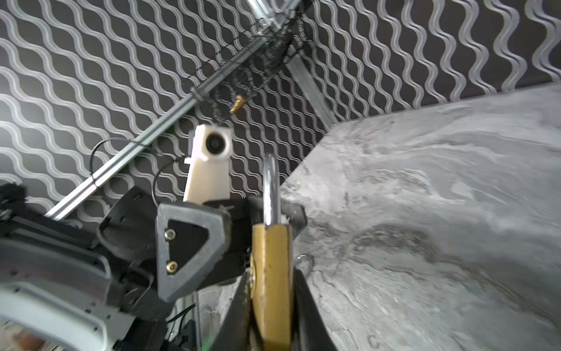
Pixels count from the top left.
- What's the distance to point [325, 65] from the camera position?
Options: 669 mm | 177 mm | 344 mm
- 669 mm
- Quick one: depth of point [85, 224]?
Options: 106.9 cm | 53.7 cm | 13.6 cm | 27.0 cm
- 53.7 cm
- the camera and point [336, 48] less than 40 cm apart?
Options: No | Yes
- No
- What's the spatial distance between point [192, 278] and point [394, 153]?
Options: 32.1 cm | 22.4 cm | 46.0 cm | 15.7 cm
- 46.0 cm
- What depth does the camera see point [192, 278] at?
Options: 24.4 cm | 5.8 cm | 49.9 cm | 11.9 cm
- 11.9 cm
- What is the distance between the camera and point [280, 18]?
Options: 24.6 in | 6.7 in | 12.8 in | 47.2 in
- 24.6 in
